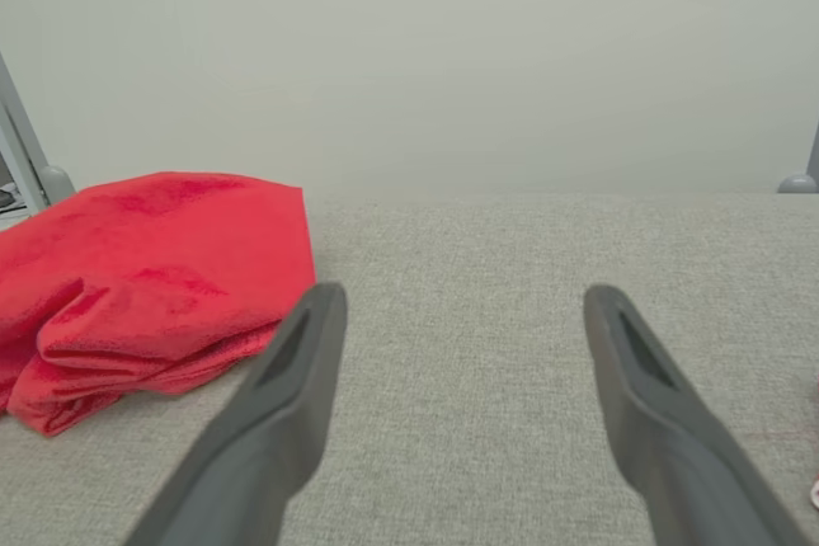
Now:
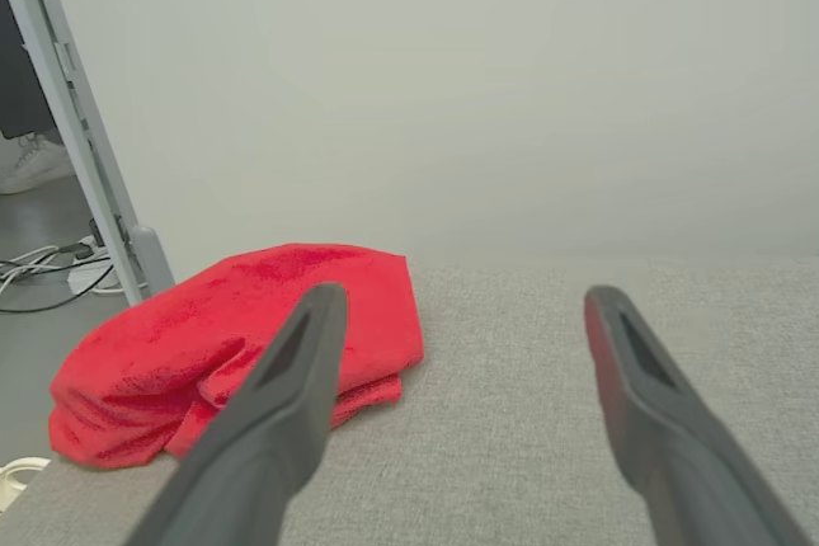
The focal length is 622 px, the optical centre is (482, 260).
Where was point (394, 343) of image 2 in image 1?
[280, 286]
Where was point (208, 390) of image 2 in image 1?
[42, 341]
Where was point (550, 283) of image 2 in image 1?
[473, 221]
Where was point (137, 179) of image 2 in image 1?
[43, 116]
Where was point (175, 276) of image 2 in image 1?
hidden
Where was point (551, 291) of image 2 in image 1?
[473, 229]
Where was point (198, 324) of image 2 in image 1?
[47, 265]
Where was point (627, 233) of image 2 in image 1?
[574, 174]
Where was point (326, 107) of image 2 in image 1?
[246, 33]
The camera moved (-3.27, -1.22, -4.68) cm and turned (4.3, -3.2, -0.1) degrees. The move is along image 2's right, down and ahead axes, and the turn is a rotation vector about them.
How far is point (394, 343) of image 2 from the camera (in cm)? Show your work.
Match in image 1: (280, 286)
Lens distortion: small
Without the rotation = (280, 286) rotated by (-4.3, 3.2, 0.1) degrees = (317, 332)
Shift in x = 317 - 394 = -77 px
Pixels from centre = 317 - 482 = -165 px
Depth = (focal length * move right - pixels from centre * move ahead) / shift = (622 * (-3.27) - (-165) * (-4.68)) / (-77) = (-2033.94 - 772.2) / (-77) = -2806.14 / (-77) = 36.4 cm
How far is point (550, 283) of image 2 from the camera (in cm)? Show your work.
Match in image 1: (473, 221)
Lens distortion: small
Without the rotation = (473, 221) rotated by (-4.3, 3.2, 0.1) degrees = (508, 268)
Shift in x = 508 - 550 = -42 px
Pixels from centre = 508 - 482 = 26 px
Depth = (focal length * move right - pixels from centre * move ahead) / shift = (622 * (-3.27) - 26 * (-4.68)) / (-42) = (-2033.94 - (-121.68)) / (-42) = -1912.26 / (-42) = 45.5 cm
